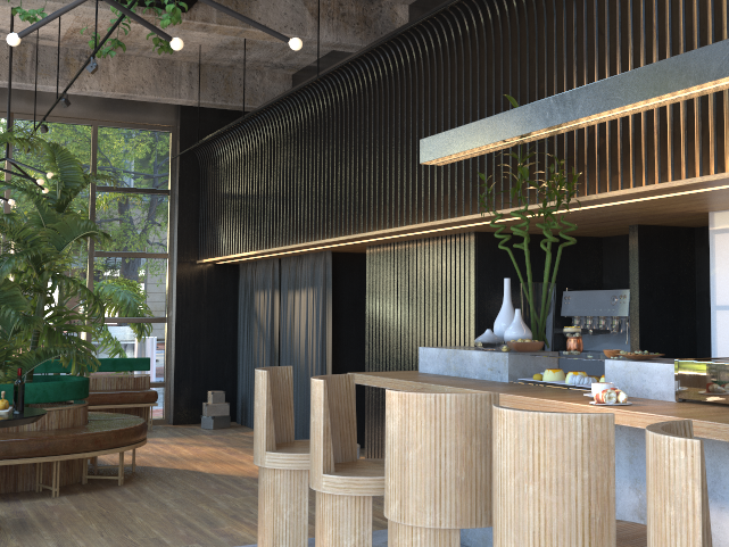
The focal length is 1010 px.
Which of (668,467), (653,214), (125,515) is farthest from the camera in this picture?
(125,515)

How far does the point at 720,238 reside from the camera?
6.00 m

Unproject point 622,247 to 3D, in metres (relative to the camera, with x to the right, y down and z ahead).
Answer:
(2.07, -0.21, 7.95)

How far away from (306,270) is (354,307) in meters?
0.69

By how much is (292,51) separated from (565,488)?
9.59 meters

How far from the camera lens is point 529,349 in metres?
5.14

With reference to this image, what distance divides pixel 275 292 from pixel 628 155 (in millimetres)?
6934

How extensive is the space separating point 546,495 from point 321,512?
1743mm

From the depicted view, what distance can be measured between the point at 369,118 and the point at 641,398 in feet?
15.4

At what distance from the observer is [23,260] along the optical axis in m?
8.37

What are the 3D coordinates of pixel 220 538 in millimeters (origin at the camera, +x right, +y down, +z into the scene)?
(-889, 1649, 6477)

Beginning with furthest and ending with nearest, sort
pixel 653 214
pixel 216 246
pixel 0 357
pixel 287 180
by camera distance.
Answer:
pixel 216 246 > pixel 287 180 > pixel 0 357 > pixel 653 214

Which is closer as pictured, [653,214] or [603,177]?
[603,177]

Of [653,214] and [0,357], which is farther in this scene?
[0,357]

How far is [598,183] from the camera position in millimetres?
5442

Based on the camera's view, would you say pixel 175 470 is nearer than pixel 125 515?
No

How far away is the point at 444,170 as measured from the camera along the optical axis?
23.3 ft

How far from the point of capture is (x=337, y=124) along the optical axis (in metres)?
8.98

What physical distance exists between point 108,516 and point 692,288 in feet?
14.5

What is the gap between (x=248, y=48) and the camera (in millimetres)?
11733

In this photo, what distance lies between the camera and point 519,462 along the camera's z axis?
9.88 feet

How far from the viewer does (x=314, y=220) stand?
941 centimetres

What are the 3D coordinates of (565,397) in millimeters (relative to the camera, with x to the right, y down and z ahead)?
(853, 525, 4242)
